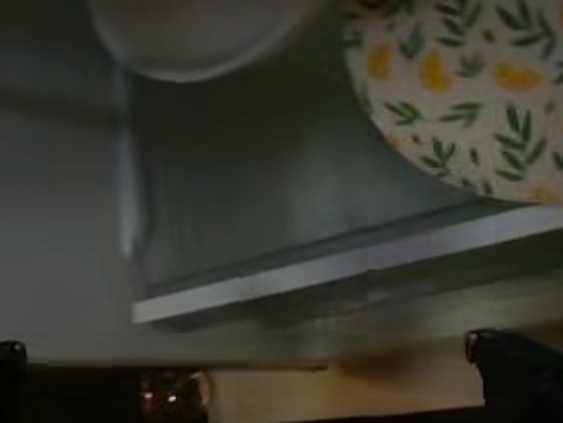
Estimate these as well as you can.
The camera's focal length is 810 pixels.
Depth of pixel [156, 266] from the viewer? 48.1 centimeters
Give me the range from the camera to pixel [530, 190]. 35.1 centimeters
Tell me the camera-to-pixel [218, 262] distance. 47.1 centimeters
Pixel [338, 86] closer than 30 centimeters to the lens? no
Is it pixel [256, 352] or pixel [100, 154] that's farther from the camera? pixel [256, 352]
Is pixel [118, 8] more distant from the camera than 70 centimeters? no
